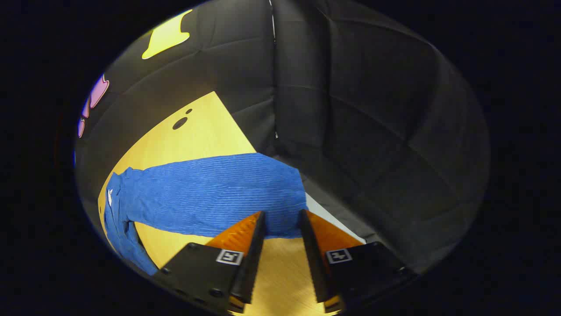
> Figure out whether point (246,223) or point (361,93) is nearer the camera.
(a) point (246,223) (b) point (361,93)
(a) point (246,223)
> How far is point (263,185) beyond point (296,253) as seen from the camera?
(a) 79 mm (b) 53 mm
(b) 53 mm
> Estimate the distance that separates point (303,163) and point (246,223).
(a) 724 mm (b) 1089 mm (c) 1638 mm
(a) 724 mm
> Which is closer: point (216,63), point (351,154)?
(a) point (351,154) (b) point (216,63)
(b) point (216,63)
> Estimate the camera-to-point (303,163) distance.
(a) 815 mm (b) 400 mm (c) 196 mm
(a) 815 mm
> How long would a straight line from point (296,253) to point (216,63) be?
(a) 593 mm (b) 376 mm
(a) 593 mm
